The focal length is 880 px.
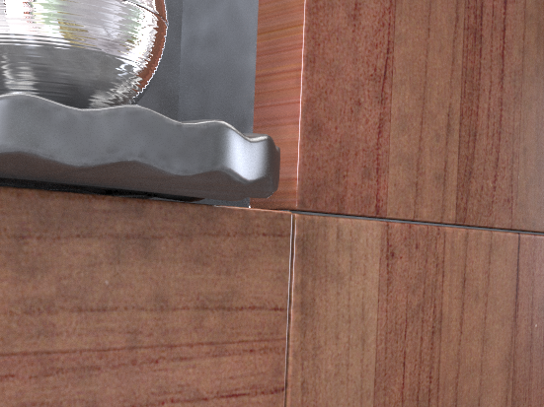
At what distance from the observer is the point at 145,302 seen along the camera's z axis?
1.40 ft

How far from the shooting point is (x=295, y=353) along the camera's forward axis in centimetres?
50

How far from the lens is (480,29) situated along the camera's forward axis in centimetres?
63

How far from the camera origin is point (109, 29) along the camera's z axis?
346 mm

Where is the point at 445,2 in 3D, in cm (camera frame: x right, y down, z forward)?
(12, -14, 60)

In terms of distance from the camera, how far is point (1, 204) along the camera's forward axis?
38cm

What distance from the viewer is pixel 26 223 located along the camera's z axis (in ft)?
1.26

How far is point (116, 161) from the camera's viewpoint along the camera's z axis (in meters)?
0.30

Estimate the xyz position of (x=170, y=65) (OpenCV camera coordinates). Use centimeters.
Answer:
(-7, -9, 59)

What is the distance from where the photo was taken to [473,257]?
63 cm

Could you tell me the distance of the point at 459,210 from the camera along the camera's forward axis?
614mm

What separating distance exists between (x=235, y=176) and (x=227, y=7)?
25cm

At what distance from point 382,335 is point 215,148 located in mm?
271

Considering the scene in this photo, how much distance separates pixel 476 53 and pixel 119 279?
34 cm

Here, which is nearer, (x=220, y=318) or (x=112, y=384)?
(x=112, y=384)

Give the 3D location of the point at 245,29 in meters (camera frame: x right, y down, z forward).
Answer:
(-0.02, -0.11, 0.55)

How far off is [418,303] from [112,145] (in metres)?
0.33

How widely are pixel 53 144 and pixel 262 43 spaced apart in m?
0.27

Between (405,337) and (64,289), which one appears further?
(405,337)

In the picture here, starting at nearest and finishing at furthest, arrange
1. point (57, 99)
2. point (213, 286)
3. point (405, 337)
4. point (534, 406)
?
point (57, 99), point (213, 286), point (405, 337), point (534, 406)

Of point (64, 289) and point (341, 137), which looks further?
point (341, 137)

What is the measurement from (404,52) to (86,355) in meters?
0.29

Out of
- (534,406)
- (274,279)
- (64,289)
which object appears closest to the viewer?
(64,289)
